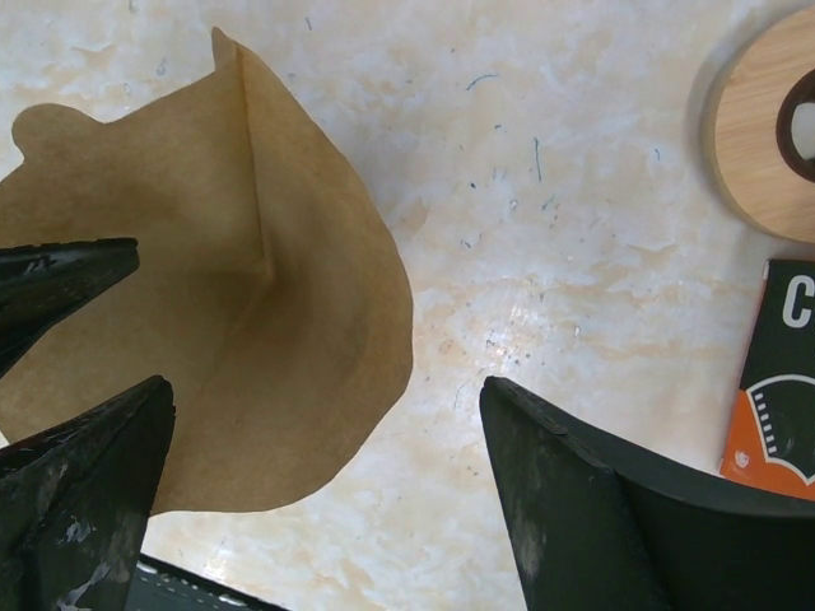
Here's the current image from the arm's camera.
end effector to the orange-and-black filter box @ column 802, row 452 axial (centimeters):
3.9
the orange-and-black filter box sideways correction (centimeters):
right 23.2
